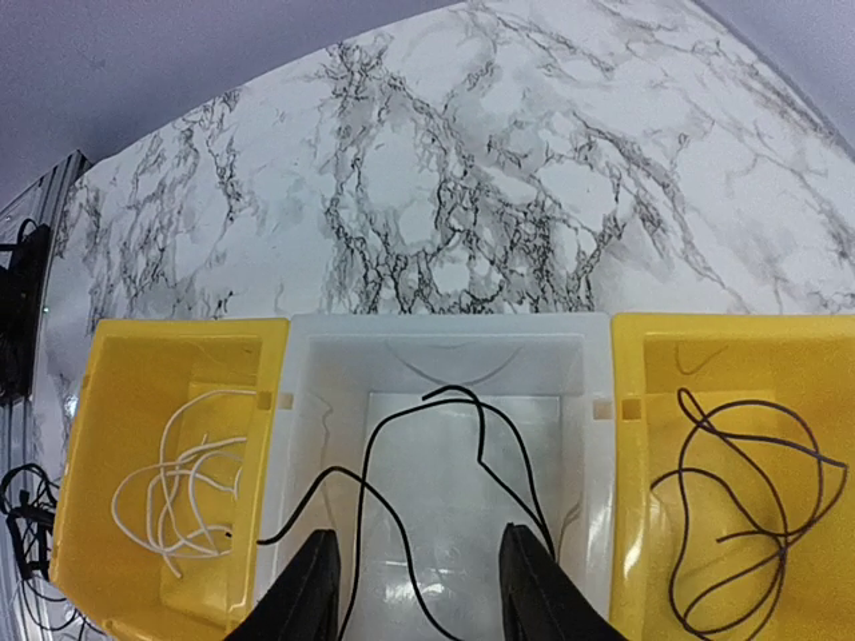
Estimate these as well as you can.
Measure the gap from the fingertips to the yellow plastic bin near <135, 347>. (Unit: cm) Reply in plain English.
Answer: Measured at the fingertips, my distance to the yellow plastic bin near <135, 347> is 18.3 cm.
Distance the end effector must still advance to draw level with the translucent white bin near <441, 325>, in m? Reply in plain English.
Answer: The axial distance from the jaws to the translucent white bin near <441, 325> is 0.084 m.
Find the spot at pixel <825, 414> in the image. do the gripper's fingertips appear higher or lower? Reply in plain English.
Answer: In the image, the gripper's fingertips appear lower than the spot at pixel <825, 414>.
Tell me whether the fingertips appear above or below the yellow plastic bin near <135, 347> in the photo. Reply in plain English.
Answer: The fingertips appear below the yellow plastic bin near <135, 347> in the photo.
